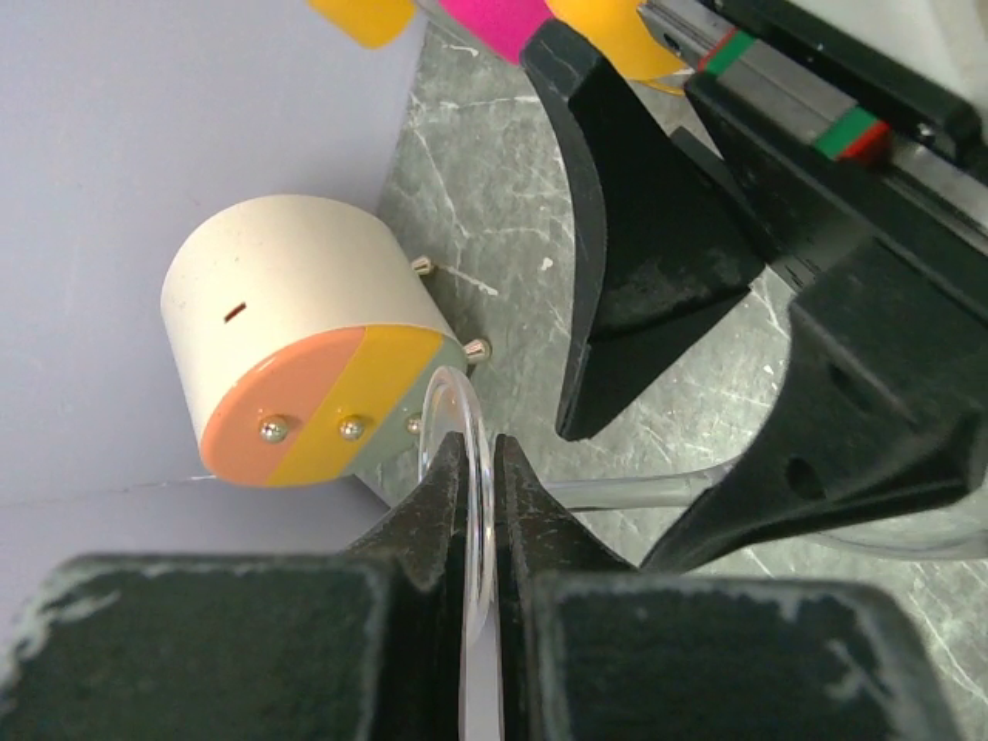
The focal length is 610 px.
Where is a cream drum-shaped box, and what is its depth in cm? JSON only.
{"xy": [311, 338], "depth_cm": 44.3}
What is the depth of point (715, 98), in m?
0.088
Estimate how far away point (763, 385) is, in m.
0.438
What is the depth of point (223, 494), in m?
0.688
